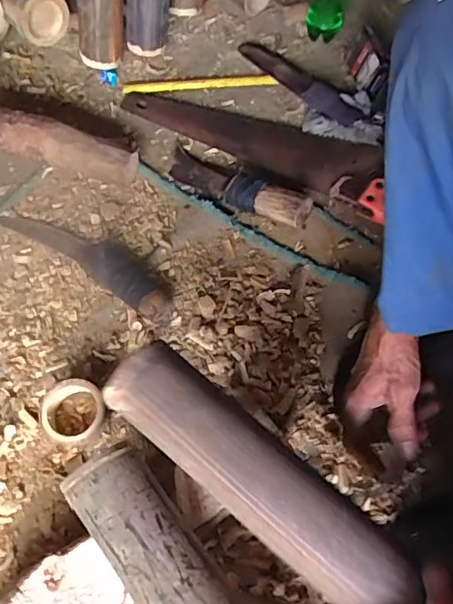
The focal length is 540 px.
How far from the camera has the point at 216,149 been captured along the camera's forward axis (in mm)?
798

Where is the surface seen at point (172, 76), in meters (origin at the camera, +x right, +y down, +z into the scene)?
(-0.087, -0.364, 0.875)

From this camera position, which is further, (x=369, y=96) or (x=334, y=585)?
(x=369, y=96)

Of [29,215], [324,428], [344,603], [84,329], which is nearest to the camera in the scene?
[344,603]

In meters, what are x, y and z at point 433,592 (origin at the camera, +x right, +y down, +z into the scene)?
(0.150, 0.210, 0.382)

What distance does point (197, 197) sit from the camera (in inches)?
29.67

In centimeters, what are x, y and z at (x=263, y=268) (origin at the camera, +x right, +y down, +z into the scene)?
(4.9, -4.4, 70.5)

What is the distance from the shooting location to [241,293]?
68.9cm

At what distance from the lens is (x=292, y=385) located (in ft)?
2.08

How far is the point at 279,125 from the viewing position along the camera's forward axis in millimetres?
819

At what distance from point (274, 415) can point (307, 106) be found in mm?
480

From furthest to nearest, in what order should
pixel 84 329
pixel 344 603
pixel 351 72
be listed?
pixel 351 72 > pixel 84 329 > pixel 344 603

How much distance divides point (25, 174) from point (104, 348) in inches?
12.12

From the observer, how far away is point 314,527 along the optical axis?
411 mm

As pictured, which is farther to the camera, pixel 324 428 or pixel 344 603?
pixel 324 428

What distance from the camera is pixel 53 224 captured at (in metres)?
0.75

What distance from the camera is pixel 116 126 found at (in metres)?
0.83

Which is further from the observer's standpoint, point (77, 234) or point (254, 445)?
point (77, 234)

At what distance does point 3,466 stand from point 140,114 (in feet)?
1.78

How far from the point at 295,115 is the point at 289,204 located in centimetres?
21.0

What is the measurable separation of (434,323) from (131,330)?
1.186 ft

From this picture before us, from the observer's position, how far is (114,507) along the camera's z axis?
465 mm

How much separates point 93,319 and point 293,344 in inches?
10.09
